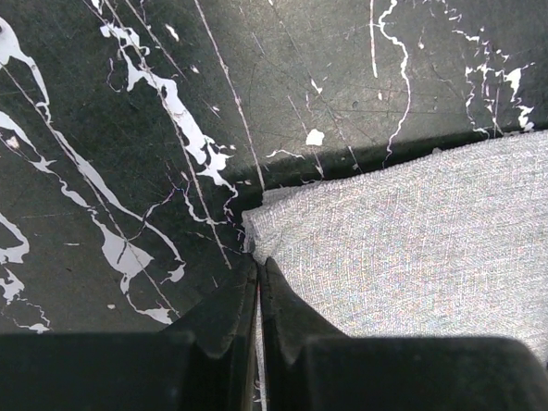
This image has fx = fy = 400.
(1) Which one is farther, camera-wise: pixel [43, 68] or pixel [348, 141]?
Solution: pixel [348, 141]
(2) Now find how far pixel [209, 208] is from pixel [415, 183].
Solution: 7.7 cm
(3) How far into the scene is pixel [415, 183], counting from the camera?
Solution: 15.2 cm
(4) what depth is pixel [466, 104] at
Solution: 14.7 cm
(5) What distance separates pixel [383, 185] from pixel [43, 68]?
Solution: 11.8 cm
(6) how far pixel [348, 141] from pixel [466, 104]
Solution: 4.6 cm
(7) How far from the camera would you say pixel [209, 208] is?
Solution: 14.3 cm
